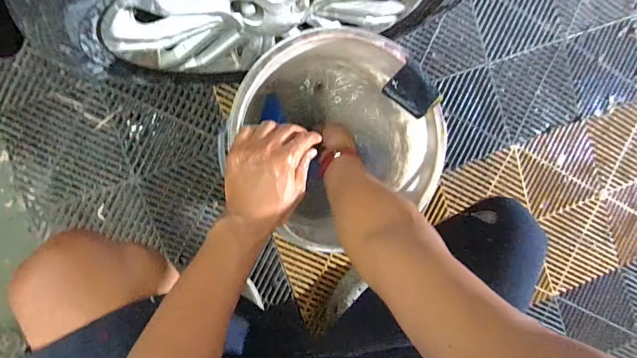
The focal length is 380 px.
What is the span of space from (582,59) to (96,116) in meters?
1.077

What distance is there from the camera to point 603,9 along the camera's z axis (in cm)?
90.5

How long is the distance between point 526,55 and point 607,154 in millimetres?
332

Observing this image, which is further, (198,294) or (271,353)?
(271,353)

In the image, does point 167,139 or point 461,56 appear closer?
point 167,139

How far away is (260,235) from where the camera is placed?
438mm

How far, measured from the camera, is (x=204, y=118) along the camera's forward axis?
0.770 m

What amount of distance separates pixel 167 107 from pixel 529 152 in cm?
81.2

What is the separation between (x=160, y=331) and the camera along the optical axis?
0.356m

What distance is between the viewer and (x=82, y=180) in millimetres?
734

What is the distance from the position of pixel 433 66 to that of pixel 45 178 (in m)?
0.816

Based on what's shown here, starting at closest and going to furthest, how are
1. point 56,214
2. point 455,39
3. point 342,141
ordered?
point 342,141 → point 56,214 → point 455,39

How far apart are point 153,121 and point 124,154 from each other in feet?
0.285

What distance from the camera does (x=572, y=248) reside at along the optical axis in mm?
950

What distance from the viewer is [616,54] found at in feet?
3.015

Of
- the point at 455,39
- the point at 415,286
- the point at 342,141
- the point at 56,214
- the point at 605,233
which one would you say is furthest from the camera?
the point at 605,233

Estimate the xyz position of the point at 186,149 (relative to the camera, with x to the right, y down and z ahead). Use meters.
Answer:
(-0.266, -0.059, 0.769)

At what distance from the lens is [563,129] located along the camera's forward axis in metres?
0.917

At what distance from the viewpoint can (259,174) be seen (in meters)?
0.445

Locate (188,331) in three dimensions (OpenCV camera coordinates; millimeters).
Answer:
(-123, 143, 360)

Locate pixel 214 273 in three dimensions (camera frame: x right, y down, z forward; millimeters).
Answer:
(-106, 97, 389)

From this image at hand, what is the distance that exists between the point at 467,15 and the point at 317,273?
0.663 meters

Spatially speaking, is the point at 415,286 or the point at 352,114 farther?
the point at 352,114
